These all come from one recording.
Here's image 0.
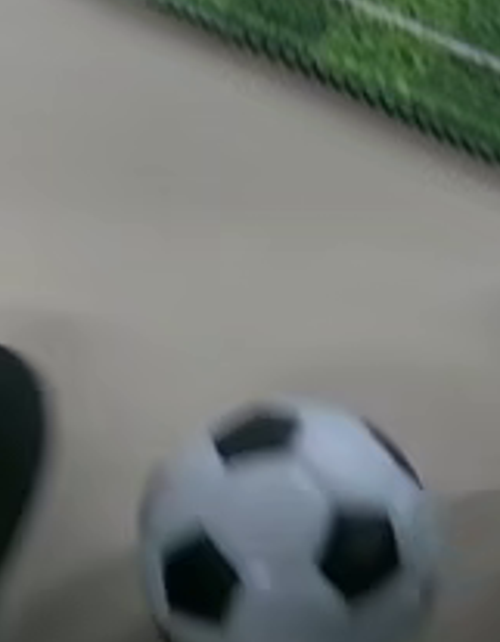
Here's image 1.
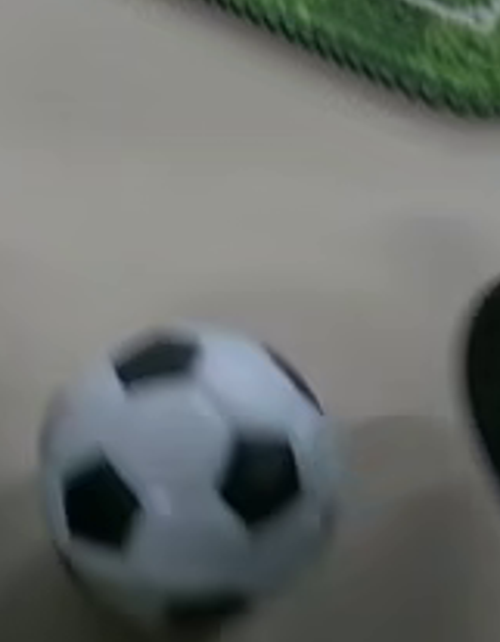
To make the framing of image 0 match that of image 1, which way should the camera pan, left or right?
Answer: right
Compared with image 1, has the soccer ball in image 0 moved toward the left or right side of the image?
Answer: right
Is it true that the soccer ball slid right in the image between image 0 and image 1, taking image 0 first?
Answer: no
